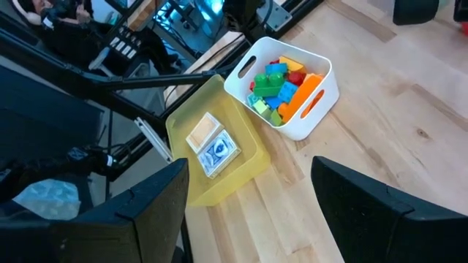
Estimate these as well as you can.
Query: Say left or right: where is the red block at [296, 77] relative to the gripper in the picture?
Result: right
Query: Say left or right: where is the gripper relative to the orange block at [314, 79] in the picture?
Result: left
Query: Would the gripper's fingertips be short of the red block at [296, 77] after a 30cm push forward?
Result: yes
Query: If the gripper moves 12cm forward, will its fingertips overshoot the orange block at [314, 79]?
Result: no
